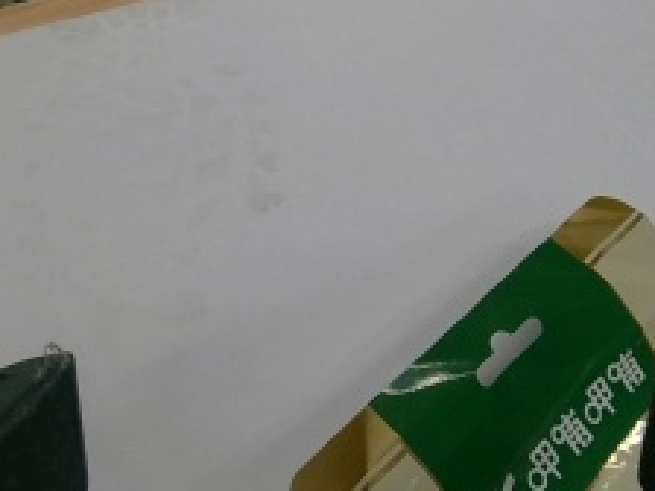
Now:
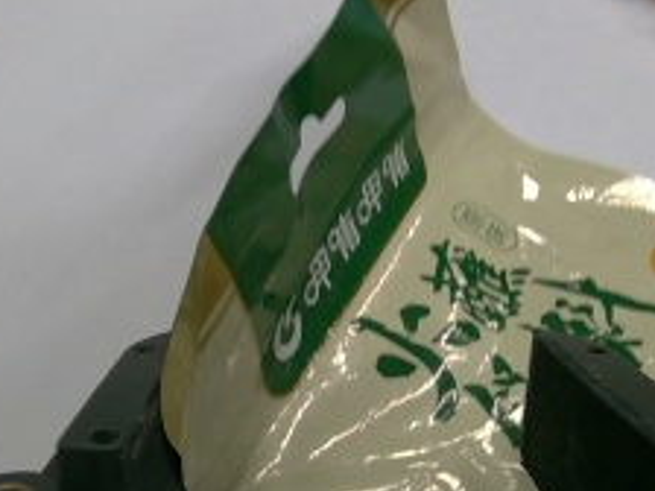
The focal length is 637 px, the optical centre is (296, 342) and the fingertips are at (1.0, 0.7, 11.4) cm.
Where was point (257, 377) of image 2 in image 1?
out of view
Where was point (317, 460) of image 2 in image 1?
out of view
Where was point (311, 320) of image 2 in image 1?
out of view
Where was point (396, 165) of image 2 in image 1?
[627, 372]
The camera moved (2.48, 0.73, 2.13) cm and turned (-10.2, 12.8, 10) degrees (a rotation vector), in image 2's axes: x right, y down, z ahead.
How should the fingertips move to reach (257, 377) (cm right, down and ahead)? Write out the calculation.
Match in image 1: out of view, so can't triangulate
Depth ≈ 9.9 cm
Right of the camera = (x - centre x) · depth / focal length = (257 - 296) · 9.9 / 637 = -0.6 cm
Down from the camera = (y - centre y) · depth / focal length = (377 - 342) · 9.9 / 637 = 0.5 cm
Offset = (right, down, depth) - fingertips = (-0.6, 0.5, 9.9) - (1.0, 0.7, 11.4) = (-1.6, -0.2, -1.5) cm
Would closing now pinch that exact spot? yes
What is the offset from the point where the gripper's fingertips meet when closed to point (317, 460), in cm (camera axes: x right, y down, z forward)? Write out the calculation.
Match in image 1: out of view, so can't triangulate
Depth ≈ 12.9 cm
Right of the camera = (x - centre x) · depth / focal length = (317 - 296) · 12.9 / 637 = 0.4 cm
Down from the camera = (y - centre y) · depth / focal length = (460 - 342) · 12.9 / 637 = 2.4 cm
Offset = (right, down, depth) - fingertips = (0.4, 2.4, 12.9) - (1.0, 0.7, 11.4) = (-0.6, 1.7, 1.5) cm
Would closing now pinch that exact spot? no
